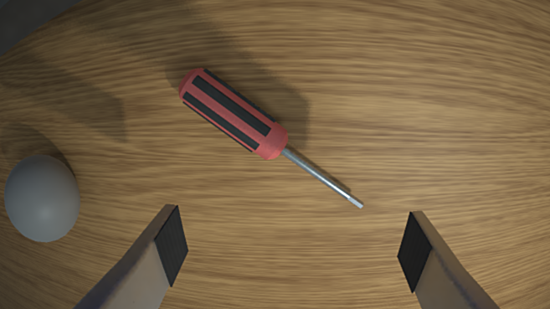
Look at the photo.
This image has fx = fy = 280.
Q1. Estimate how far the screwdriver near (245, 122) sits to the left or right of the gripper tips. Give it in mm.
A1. left: 21

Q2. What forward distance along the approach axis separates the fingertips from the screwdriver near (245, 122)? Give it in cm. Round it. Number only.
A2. 4

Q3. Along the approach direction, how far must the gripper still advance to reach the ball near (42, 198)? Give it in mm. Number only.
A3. 14

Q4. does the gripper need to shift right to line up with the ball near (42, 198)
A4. no

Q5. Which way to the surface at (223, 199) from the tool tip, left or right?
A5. left

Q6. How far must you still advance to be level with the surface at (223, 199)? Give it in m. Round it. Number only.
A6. 0.06

